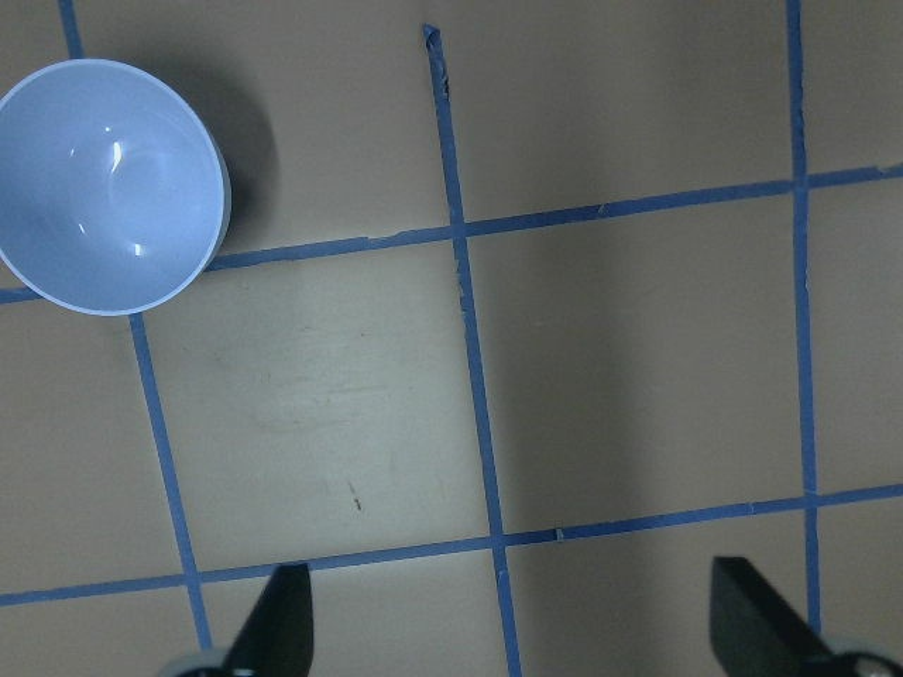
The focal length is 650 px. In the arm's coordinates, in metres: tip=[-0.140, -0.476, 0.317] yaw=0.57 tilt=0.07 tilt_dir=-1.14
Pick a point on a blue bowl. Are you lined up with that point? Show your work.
Blue bowl: at (117, 196)
Going straight down, the gripper lands at: (476, 344)
Error right in the picture ≈ -0.245 m
Error up in the picture ≈ 0.106 m
Picture right, in the arm's axes = (cos(yaw), sin(yaw)) = (cos(0.57), sin(0.57)) = (0.842, 0.540)
Picture up, in the arm's axes = (-sin(yaw), cos(yaw)) = (-0.540, 0.842)
Move = error right * picture right + error up * picture up = -0.245 * (0.842, 0.540) + 0.106 * (-0.540, 0.842) = (-0.264, -0.043) m
New position = tip + move = (-0.140, -0.476) + (-0.264, -0.043) = (-0.404, -0.519) m
Distance to move = sqrt((-0.264)^2 + (-0.043)^2) = 0.267 m
Lined up (within 0.02 m)? 0.267 >= 0.02, so no
